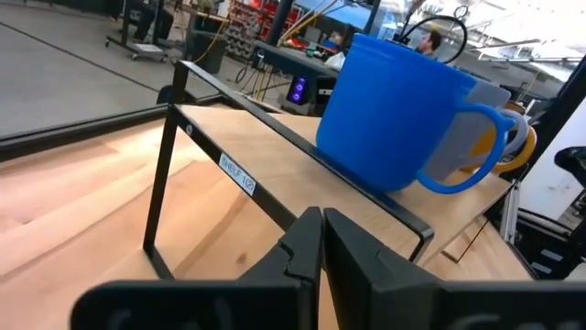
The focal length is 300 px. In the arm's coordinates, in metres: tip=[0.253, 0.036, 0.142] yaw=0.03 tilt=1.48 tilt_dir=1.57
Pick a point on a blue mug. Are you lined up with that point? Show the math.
Blue mug: at (394, 115)
Spot straight below the gripper: below the image
Gap right in the image ≈ 0.042 m
Gap up in the image ≈ 0.087 m
Image right, in the arm's axes = (cos(yaw), sin(yaw)) = (cos(0.03), sin(0.03)) = (1.000, 0.030)
Image up, in the arm's axes = (-sin(yaw), cos(yaw)) = (-0.030, 1.000)
Move = gap right × image right + gap up × image up = 0.042 × (1.000, 0.030) + 0.087 × (-0.030, 1.000) = (0.039, 0.088) m
Goal = tip + move = (0.253, 0.036) + (0.039, 0.088) = (0.292, 0.124) m
Length of the move = √(0.039² + 0.088²) = 0.096 m
Lined up (within 0.02 m)? 0.096 ≥ 0.02, so no
